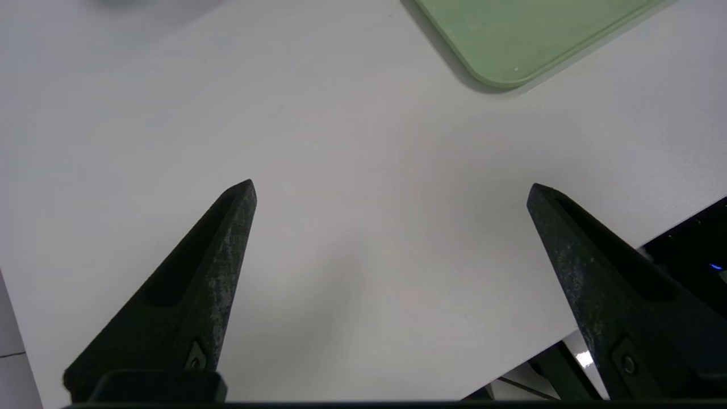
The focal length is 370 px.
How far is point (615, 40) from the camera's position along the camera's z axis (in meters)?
0.282

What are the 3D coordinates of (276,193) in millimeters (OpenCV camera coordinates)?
(-69, -11, 293)

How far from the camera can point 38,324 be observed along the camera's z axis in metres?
0.298

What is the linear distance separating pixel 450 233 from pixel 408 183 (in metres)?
0.049

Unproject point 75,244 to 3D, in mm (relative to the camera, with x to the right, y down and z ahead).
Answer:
(-244, 32, 308)

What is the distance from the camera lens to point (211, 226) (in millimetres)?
97

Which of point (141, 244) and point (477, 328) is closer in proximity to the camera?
point (477, 328)

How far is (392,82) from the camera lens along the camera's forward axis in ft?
0.985

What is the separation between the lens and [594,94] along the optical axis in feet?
0.905

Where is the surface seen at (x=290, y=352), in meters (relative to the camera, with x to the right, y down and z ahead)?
(-0.053, 0.106, 0.266)

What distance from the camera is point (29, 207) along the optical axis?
32.2 cm

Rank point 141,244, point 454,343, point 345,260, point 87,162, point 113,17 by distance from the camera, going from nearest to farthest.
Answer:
point 454,343 < point 345,260 < point 141,244 < point 87,162 < point 113,17

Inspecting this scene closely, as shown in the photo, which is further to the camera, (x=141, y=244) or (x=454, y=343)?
(x=141, y=244)

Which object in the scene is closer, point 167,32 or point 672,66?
point 672,66

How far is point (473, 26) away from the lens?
29.7cm

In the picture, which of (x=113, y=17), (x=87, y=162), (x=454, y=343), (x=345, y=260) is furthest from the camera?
(x=113, y=17)

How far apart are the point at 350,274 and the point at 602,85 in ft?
0.786

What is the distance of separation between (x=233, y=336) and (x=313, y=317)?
0.207 feet

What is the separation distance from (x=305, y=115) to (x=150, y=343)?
0.850ft

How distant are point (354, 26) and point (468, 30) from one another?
0.097 meters

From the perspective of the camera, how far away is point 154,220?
11.93 inches

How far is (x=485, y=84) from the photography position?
28.9cm

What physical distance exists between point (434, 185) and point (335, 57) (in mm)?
140
